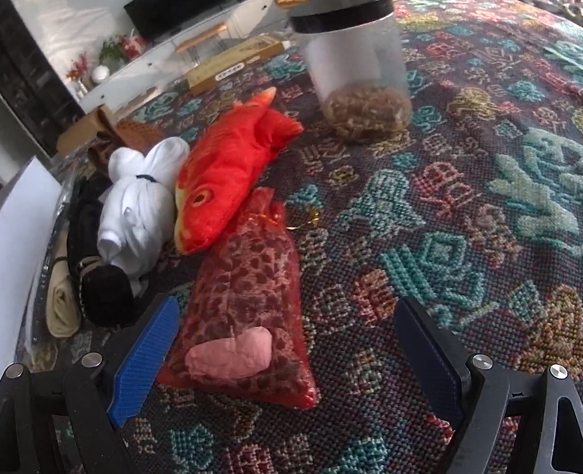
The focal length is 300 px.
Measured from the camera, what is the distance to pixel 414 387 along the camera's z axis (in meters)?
0.13

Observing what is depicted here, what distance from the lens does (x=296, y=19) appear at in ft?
0.56

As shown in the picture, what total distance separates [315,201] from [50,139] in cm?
380.6

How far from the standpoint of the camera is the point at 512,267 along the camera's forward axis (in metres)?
0.14

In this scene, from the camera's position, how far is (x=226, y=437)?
14.4cm

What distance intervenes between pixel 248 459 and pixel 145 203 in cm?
21.2

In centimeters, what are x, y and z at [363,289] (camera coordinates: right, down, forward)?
(4.3, 3.2, 17.5)

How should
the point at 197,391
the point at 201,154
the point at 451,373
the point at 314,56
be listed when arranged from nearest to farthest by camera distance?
the point at 451,373
the point at 197,391
the point at 314,56
the point at 201,154

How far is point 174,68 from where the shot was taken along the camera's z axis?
2.38 meters

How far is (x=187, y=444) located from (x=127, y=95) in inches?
125.96

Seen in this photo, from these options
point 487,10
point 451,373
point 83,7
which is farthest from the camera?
point 83,7

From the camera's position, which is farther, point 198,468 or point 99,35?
point 99,35

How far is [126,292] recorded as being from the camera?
21.8 cm

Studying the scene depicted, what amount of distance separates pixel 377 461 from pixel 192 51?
9.834 feet

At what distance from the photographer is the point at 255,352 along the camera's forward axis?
14.3 cm

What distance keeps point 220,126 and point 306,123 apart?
0.10 m

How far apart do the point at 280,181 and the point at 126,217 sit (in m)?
0.13

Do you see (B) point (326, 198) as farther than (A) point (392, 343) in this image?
Yes

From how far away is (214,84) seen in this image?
0.47 meters

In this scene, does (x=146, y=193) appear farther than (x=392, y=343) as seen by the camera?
Yes

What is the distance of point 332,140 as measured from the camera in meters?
0.27

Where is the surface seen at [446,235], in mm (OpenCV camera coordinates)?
(98, 1, 174)

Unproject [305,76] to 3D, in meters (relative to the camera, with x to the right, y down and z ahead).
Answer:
(0.020, -0.217, 0.369)
